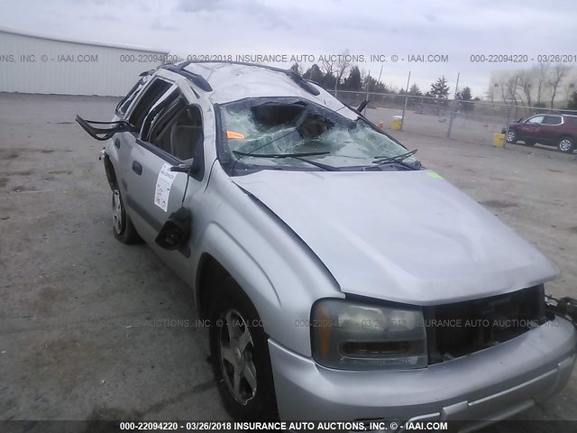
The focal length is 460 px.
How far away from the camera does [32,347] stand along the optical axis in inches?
118

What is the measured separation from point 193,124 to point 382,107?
21381 millimetres

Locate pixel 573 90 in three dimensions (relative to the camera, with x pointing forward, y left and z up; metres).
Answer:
(30.47, -19.03, 8.39)

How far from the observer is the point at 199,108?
329 cm

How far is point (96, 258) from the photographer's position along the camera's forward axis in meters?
4.38

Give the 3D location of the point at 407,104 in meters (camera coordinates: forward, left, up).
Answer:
(21.70, -5.67, 5.33)

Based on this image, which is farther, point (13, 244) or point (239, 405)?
point (13, 244)

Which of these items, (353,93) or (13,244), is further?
(353,93)

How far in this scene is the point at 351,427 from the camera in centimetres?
177

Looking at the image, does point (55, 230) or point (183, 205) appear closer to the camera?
point (183, 205)

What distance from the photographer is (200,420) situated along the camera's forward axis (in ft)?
8.09

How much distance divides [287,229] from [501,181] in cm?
863

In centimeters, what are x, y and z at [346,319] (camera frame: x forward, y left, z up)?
(187, -24, -42)

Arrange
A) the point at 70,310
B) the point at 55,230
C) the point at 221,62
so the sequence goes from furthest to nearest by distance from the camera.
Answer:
the point at 55,230 → the point at 221,62 → the point at 70,310

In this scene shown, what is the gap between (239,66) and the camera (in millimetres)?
4012

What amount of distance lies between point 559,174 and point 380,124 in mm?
10751

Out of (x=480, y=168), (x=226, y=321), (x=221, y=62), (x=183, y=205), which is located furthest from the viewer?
(x=480, y=168)

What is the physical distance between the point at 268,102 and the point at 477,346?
7.21 ft

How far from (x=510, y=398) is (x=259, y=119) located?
7.48 ft

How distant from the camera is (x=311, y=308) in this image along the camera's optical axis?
6.12 ft

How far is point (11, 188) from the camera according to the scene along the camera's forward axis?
6449 mm

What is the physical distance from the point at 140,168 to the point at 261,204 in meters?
1.64

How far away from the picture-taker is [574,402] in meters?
2.72
